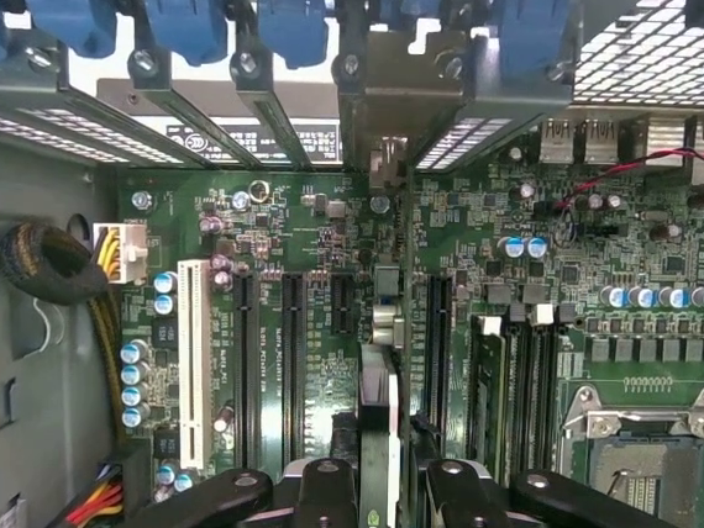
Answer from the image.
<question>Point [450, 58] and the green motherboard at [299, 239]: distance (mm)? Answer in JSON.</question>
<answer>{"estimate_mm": 122}</answer>
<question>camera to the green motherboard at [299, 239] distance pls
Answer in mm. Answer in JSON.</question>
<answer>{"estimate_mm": 207}</answer>
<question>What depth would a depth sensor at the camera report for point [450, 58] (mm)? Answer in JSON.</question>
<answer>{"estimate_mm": 97}</answer>
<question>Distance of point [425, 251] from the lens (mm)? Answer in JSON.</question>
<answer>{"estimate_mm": 208}</answer>
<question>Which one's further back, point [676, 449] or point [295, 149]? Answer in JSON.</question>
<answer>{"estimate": "point [676, 449]"}</answer>
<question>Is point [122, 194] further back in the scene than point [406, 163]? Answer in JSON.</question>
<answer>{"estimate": true}</answer>
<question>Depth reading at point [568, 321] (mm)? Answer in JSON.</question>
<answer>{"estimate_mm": 192}</answer>
